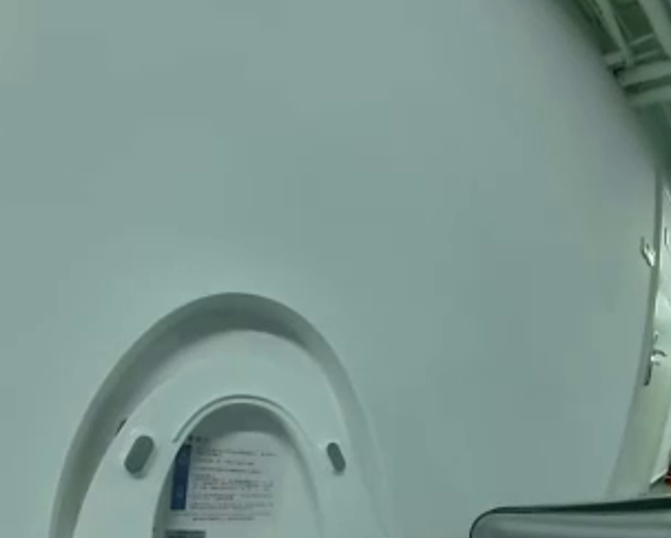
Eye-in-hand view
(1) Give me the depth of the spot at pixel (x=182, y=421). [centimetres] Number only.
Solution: 34.7
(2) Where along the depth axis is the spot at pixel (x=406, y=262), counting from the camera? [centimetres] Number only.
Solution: 59.7
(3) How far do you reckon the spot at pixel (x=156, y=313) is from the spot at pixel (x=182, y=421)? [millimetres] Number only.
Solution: 134
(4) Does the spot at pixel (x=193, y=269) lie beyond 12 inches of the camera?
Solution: Yes.
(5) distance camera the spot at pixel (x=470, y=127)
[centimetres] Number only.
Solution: 74.1
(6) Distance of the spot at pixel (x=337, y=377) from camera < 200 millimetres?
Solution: No.
